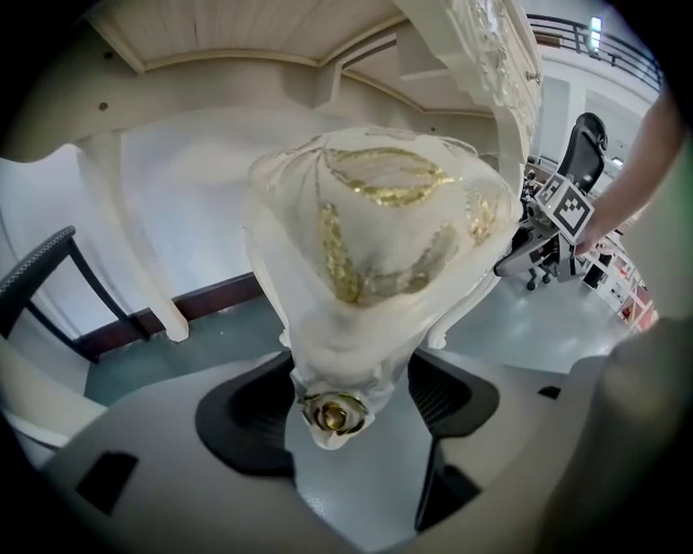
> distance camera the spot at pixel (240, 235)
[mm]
Around 394 mm.
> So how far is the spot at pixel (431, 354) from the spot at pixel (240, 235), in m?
My estimate is 0.492 m.
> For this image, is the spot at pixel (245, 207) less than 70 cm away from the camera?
Yep.
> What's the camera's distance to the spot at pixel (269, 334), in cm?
41.8 cm.
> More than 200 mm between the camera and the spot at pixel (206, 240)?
Yep.
